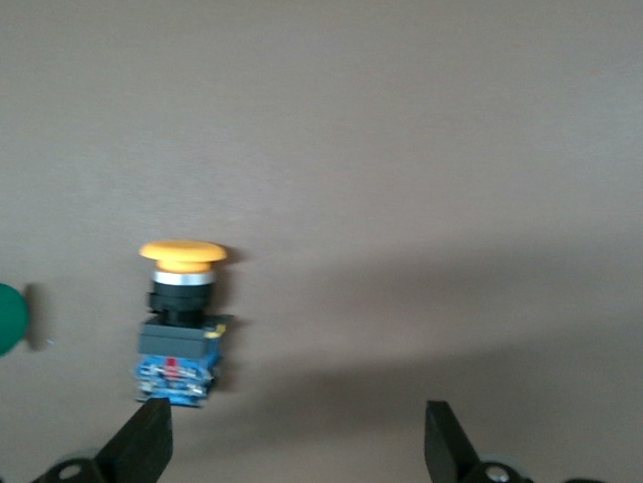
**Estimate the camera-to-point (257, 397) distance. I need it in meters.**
roughly 0.237 metres

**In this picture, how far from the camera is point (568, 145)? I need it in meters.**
roughly 0.227 metres

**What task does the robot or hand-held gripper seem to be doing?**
Approaching an object to grasp it

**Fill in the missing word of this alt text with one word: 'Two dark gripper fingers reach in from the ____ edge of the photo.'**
Bottom

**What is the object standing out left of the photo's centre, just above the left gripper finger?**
A yellow mushroom-style push button

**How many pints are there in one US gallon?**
8 pints

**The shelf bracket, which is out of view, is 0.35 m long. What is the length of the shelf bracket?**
The shelf bracket is 0.35 m long.

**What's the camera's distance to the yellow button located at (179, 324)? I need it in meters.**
roughly 0.210 metres

